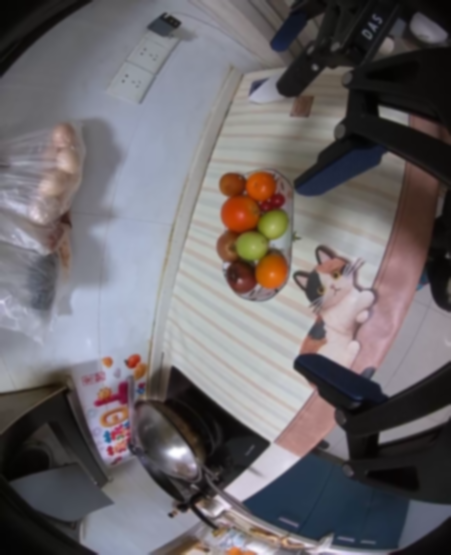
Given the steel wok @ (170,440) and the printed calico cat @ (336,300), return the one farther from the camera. steel wok
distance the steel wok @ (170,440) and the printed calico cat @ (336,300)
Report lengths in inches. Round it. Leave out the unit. 21
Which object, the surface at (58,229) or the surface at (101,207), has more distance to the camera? surface at (101,207)
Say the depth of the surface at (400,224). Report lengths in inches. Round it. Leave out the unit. 11
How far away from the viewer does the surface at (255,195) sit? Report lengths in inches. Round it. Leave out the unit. 15
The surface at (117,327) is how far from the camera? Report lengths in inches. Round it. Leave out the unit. 20
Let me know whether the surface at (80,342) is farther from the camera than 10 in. Yes
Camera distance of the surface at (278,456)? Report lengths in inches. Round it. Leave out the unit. 16
